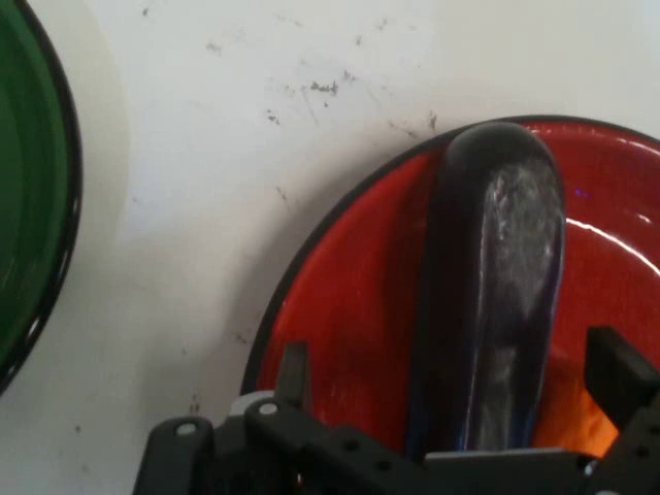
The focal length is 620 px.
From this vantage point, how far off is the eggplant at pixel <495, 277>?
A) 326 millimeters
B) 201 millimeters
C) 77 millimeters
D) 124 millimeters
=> B
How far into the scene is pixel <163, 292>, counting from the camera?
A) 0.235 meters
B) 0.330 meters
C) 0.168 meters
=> A
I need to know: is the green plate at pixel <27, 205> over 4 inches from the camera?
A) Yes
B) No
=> A
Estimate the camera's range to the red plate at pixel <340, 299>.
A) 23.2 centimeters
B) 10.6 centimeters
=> A
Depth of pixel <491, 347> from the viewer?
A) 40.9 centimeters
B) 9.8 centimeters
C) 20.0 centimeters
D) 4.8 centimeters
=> C
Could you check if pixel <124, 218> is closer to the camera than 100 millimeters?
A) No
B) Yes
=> A
